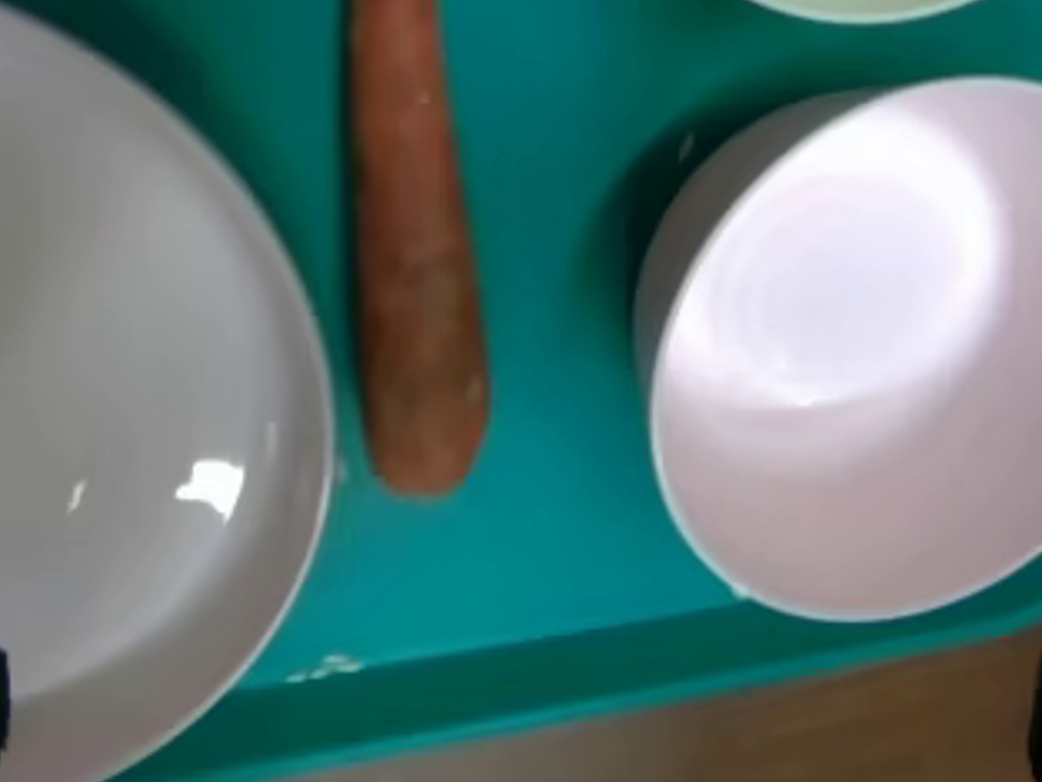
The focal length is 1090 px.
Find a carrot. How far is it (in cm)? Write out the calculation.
Pixel: (421, 297)
Endpoints: (355, 174), (458, 166)
Span in the image = √((458 − 355)² + (174 − 166)²) = 103 px
Physical span ≈ 2.0 cm
Depth = focal length × physical span ÷ span in the image = 1090 × 2.0 ÷ 103 = 21.2 cm
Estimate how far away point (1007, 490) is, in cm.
25.3
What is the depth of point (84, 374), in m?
0.228
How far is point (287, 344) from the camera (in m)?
0.223
